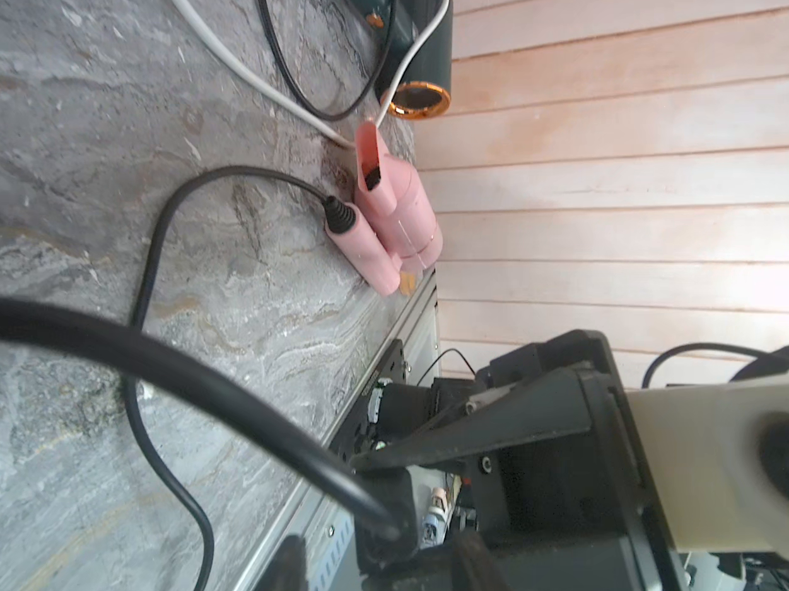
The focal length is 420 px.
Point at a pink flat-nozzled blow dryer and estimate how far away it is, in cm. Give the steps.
Position in the image: (392, 217)
Endpoints: (337, 246), (419, 176)
Size in pixels = √((419 − 337)² + (246 − 176)²) = 108 px
Actual size ≈ 9.8 cm
Distance from the camera = focal length × actual size ÷ size in pixels = 420 × 9.8 ÷ 108 = 38.1 cm
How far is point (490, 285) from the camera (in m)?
0.713
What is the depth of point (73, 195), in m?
0.165
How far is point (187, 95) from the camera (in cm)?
21.5
